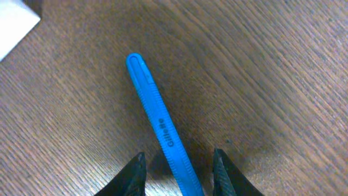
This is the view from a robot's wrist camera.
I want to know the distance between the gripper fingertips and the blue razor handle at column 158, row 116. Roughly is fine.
3 cm

